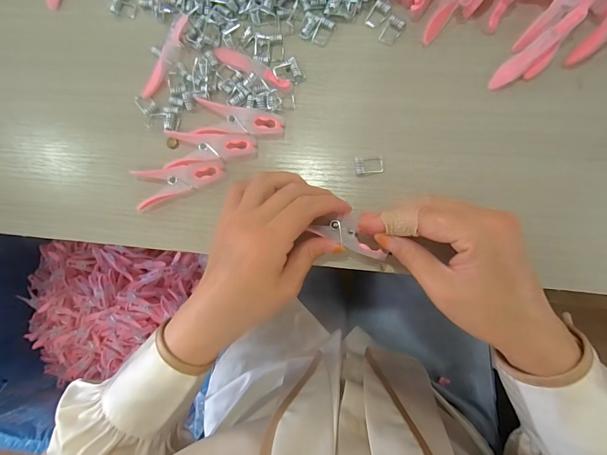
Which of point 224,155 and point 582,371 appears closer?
point 582,371

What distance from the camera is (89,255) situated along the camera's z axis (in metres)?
0.829

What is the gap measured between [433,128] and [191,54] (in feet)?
0.746

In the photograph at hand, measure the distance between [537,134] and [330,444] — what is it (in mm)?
281

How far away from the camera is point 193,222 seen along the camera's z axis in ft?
0.979

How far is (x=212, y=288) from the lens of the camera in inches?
9.90

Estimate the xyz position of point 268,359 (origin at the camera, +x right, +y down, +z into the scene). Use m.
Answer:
(-0.045, 0.170, 0.449)

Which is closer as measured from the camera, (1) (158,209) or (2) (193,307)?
(2) (193,307)

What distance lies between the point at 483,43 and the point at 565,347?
24.1 cm

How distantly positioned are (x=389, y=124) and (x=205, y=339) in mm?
227

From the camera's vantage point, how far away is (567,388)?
8.44 inches

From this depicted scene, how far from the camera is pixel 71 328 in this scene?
804 millimetres

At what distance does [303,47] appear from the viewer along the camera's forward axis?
12.07 inches

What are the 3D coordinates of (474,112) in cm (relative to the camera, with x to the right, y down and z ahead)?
(14.1, -9.5, 28.8)

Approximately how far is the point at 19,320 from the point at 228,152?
3.094 feet

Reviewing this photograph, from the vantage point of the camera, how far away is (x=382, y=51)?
0.988 ft

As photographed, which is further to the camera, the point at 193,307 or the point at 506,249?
the point at 193,307

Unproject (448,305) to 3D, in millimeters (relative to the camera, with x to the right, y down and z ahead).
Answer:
(93, 50, 224)

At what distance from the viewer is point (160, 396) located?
0.262 meters

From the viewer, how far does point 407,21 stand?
0.298 meters

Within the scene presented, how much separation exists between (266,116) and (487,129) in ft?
0.600

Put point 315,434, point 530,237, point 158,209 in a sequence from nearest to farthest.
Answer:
1. point 315,434
2. point 530,237
3. point 158,209

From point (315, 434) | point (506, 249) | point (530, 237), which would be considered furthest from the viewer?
point (530, 237)
